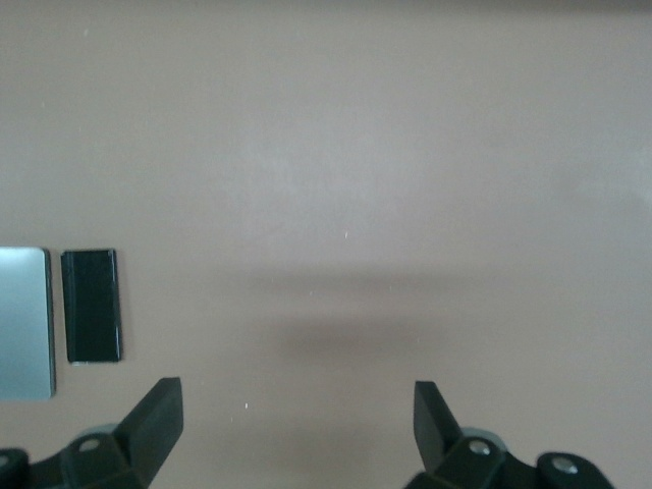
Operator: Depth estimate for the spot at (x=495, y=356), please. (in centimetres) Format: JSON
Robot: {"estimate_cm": 55}
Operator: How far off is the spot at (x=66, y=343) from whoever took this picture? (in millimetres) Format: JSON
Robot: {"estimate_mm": 547}
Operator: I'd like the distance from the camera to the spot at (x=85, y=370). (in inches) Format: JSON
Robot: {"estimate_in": 22}
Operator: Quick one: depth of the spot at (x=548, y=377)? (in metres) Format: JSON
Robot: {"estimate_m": 0.55}
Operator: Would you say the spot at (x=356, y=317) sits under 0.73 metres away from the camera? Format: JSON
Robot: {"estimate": true}
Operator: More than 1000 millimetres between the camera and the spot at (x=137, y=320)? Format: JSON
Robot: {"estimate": false}
